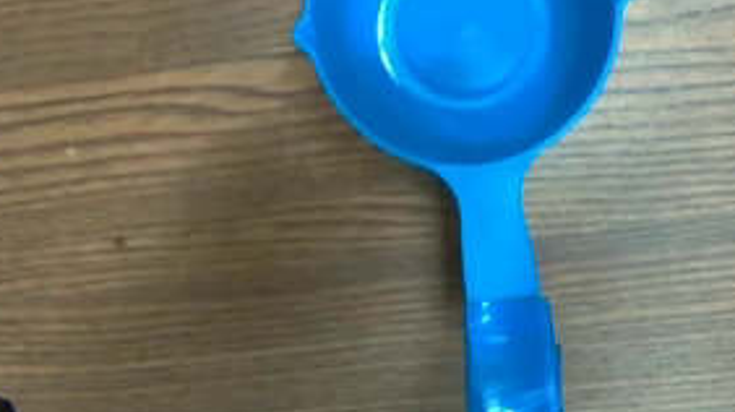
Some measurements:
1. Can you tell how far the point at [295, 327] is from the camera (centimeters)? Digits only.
29.2
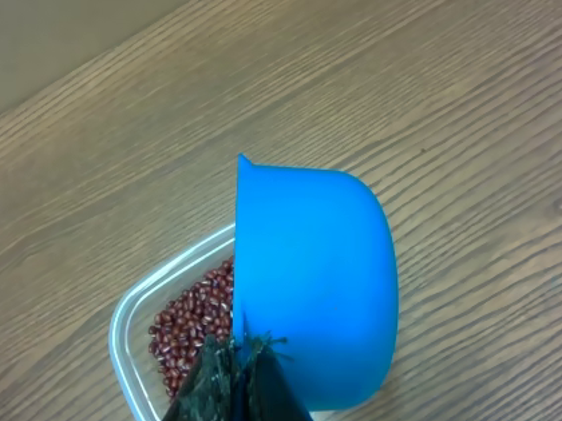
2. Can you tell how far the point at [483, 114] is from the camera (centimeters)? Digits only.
37.3
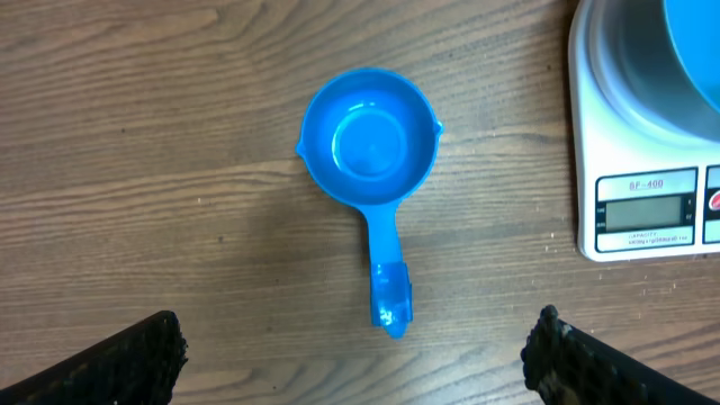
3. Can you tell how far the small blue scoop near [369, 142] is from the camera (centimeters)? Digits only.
27.2
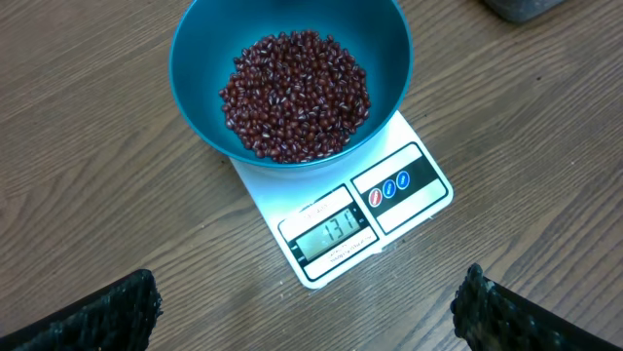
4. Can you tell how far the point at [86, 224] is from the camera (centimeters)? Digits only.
29.3
